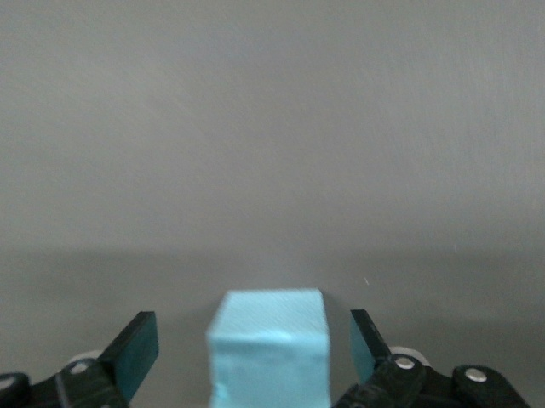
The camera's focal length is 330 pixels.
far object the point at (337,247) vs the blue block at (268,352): The point at (337,247).
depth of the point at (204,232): 20.7 centimetres.
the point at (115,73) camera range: 20.3 centimetres.
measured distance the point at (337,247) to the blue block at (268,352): 7.6 centimetres.
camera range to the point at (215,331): 16.2 centimetres.
